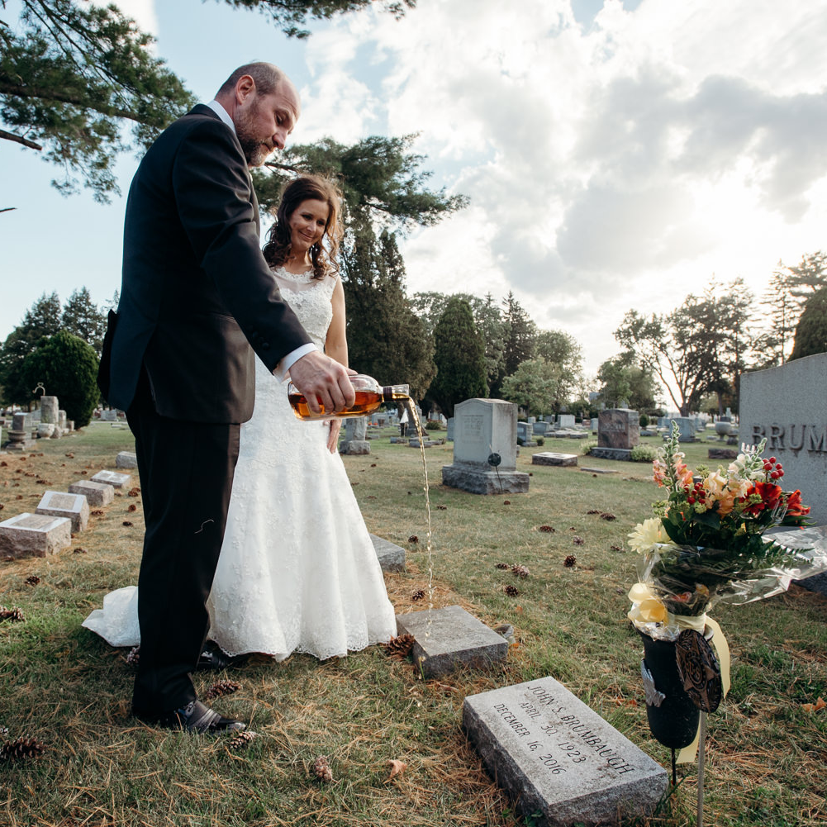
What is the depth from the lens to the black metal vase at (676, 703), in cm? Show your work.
Edges: (667, 641), (676, 749)
True size across the line of sight ≈ 33.3 cm
Apparent size = √((676 - 667)² + (749 - 641)²) = 108 px
Focal length ≈ 540 px
Depth = focal length × true size / apparent size = 540 × 33.3 / 108 = 166.5 cm
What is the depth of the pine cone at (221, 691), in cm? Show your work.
Edges: (204, 696), (240, 683)
True size across the line of sight ≈ 15.9 cm
Apparent size = √((240 - 204)² + (696 - 683)²) = 38 px
Depth = focal length × true size / apparent size = 540 × 15.9 / 38 = 225.9 cm
